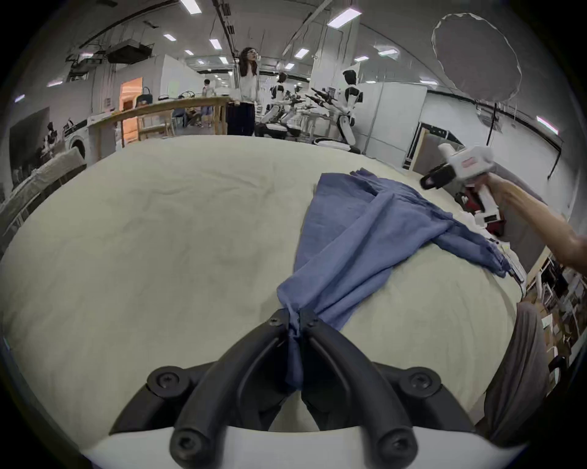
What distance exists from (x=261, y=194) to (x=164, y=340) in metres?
0.238

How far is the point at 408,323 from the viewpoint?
0.129 meters

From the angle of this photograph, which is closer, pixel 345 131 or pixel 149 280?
pixel 149 280

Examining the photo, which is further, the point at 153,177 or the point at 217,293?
the point at 153,177

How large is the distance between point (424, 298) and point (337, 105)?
8.188 feet

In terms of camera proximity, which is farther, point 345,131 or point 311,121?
point 311,121

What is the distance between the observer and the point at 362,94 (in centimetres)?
182.3

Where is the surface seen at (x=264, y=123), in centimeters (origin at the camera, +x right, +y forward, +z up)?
(-59.3, 307.1, 230.0)

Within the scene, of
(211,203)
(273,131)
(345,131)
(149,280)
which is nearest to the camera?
(149,280)

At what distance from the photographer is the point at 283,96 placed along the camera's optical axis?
9.095 ft

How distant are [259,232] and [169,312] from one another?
126mm

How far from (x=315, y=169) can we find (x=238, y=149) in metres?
0.290

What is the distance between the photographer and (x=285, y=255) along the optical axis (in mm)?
173

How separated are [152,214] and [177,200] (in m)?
0.048

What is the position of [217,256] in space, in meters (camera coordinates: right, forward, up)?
(-0.073, 0.156, -0.020)

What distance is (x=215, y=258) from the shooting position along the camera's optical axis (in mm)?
153

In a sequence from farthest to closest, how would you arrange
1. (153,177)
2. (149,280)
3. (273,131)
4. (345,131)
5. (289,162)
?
(273,131), (345,131), (289,162), (153,177), (149,280)

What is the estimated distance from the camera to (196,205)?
0.219 metres

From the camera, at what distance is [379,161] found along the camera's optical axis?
0.995m

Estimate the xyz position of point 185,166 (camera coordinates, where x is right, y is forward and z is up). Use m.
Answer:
(-0.260, 0.345, 0.165)

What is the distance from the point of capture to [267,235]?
0.193m

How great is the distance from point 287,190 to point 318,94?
7.576ft

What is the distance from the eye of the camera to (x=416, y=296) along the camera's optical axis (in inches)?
6.14
